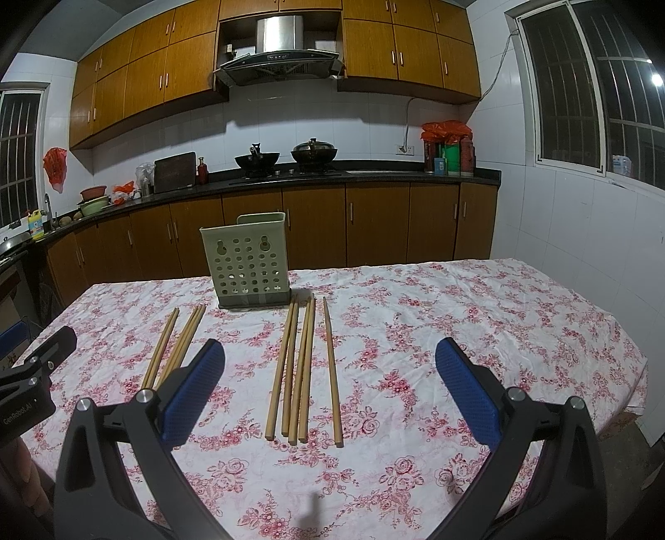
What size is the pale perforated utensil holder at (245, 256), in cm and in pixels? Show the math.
Physical size ≈ 15.8 cm
Opposite edges: (242, 215), (248, 306)
Apparent size = √((248 - 242)² + (306 - 215)²) = 91 px
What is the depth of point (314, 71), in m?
1.497
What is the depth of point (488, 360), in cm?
27.1
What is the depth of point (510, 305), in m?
0.384
